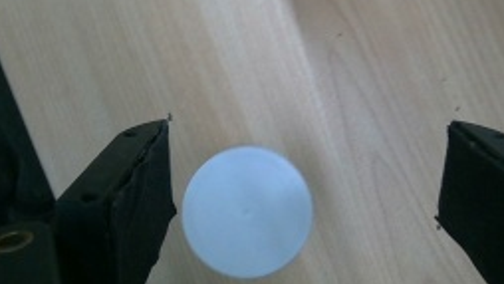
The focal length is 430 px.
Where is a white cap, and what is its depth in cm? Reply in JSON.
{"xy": [247, 211], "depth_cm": 13.1}
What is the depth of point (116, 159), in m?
0.08
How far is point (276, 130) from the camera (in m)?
0.18
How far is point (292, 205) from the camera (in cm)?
13.1
